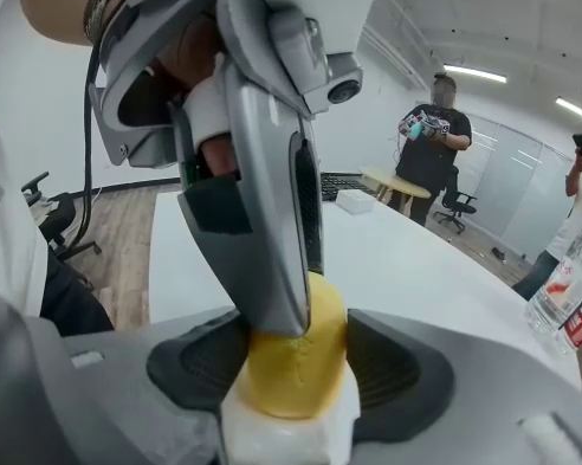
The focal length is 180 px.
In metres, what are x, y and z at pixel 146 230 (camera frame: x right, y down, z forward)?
(-1.210, -0.007, 1.261)

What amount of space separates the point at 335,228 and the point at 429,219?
323.4 centimetres

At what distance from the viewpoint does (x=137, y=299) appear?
0.791 m

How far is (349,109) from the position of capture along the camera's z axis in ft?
9.404

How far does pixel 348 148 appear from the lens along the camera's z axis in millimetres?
3439

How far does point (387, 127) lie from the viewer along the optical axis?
3.622 m

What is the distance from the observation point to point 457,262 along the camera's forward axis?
313mm

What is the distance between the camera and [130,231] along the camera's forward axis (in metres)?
1.206

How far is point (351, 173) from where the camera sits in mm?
3925

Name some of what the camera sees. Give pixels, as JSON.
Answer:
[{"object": "white soap dish", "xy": [280, 450]}]

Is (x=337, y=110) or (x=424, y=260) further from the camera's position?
(x=337, y=110)

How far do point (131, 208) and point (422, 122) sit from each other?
2.714 m

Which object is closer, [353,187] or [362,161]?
[353,187]

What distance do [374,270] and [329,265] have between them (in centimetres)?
7.5

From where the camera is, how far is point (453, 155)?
1013 millimetres

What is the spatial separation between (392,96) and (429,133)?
136.10 inches

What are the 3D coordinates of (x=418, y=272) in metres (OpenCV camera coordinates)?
(0.224, 0.074, 0.271)
